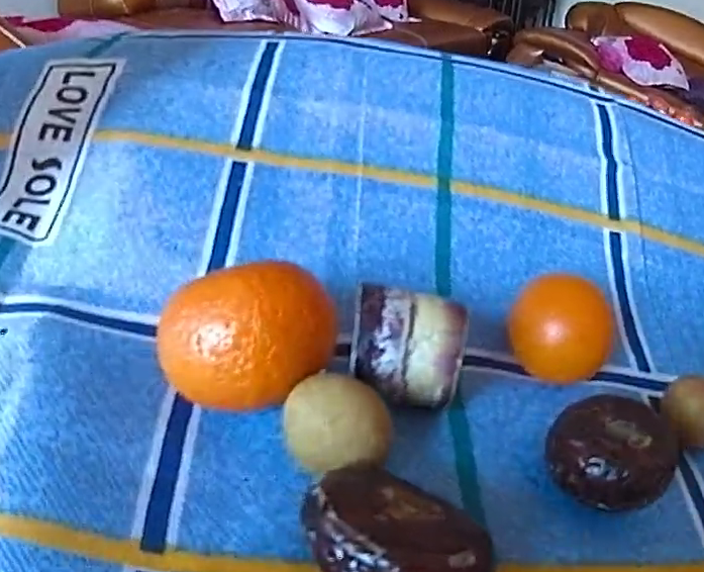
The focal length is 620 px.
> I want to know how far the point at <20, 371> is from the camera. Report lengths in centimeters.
~15.5 cm.
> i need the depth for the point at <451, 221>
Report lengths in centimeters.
~23.9 cm.
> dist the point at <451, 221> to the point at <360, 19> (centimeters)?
~238.0 cm.
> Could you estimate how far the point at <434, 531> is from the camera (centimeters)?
~11.5 cm.
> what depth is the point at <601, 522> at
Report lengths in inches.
~6.0 in.
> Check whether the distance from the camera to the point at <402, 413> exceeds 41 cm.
Nope.
